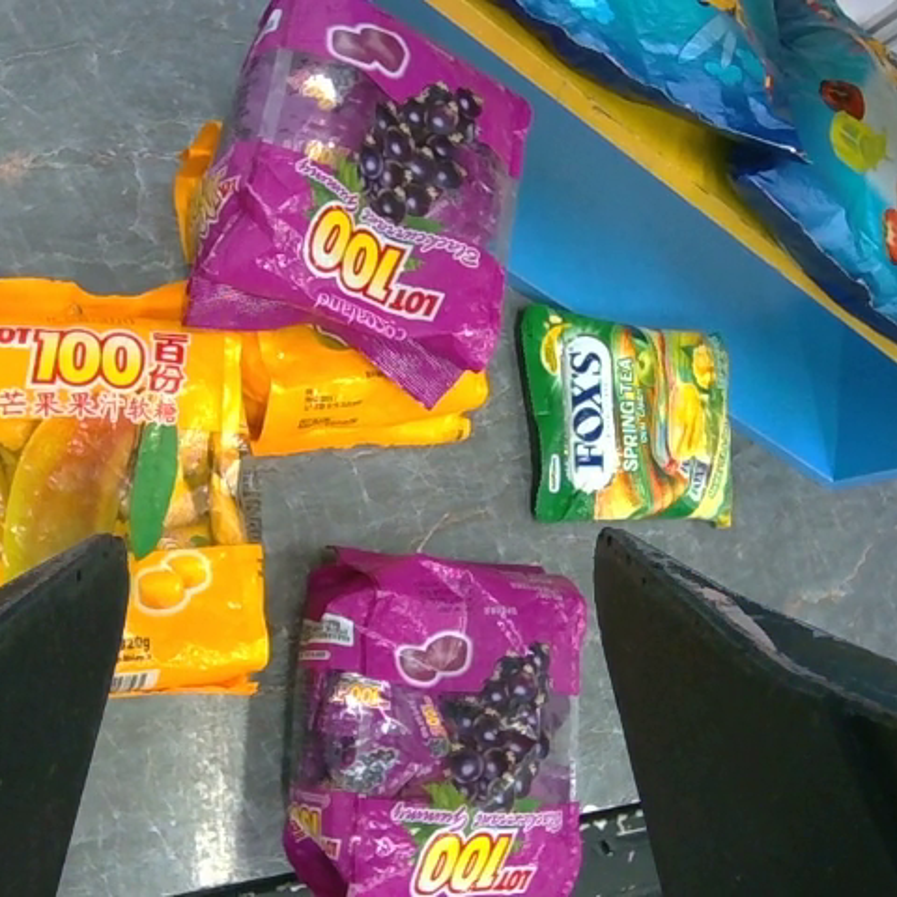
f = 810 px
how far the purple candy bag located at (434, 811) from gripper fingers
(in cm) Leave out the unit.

23

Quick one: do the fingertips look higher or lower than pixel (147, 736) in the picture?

higher

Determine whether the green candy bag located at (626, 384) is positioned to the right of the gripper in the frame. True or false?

true

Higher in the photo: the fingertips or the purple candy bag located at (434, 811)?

the fingertips

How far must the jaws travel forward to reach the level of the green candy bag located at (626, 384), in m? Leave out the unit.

0.27

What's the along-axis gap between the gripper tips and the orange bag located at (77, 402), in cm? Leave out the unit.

13

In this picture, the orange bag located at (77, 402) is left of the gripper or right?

left

